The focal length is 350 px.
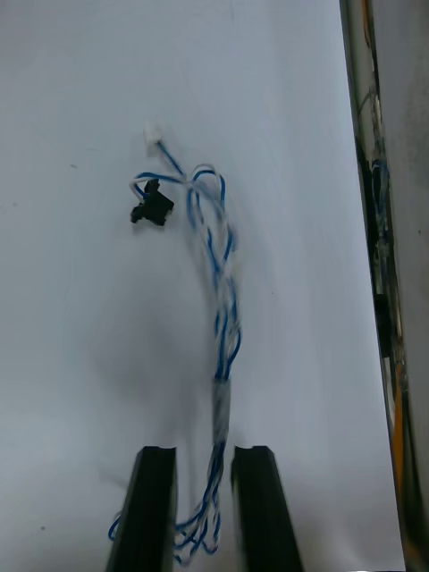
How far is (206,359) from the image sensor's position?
12.3 centimetres

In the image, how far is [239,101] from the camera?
0.109m

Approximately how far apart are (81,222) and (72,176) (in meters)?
0.014

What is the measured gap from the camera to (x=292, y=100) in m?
0.110

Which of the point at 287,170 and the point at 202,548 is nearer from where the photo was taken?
the point at 287,170

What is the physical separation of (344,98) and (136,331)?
101 millimetres

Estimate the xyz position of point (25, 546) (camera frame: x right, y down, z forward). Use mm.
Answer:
(-69, 99, 132)

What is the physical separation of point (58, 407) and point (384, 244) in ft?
0.414

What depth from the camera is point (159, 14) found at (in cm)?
10.4

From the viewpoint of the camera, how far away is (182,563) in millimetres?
135

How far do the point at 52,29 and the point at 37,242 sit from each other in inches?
2.50

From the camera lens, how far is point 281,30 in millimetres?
106

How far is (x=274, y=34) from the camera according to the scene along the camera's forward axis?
0.349 feet

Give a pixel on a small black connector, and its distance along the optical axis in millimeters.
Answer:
(153,207), 113 millimeters

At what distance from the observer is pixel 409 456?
0.429 ft

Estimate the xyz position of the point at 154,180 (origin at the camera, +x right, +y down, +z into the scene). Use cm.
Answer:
(-1.7, -3.4, 11.2)

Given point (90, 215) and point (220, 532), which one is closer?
point (90, 215)
